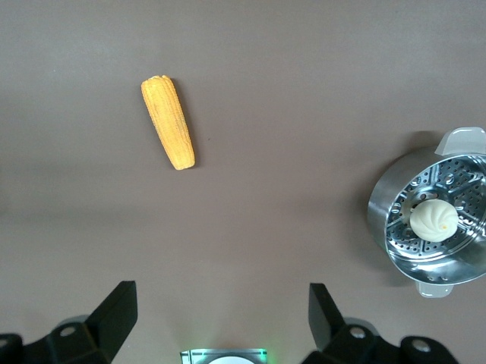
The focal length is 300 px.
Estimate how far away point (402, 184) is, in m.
0.467
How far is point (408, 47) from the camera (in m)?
0.472
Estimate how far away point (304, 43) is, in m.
0.471
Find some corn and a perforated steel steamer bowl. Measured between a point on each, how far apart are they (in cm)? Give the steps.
Corn: pixel (159, 94), depth ≈ 45.2 cm
Perforated steel steamer bowl: pixel (448, 174), depth ≈ 52.8 cm
Difference across the image ≈ 51.4 cm
Depth difference = 52.8 − 45.2 = 7.6 cm
Distance = √(difference across the image² + depth difference²) = √(51.4² + 7.6²) = 52.0 cm
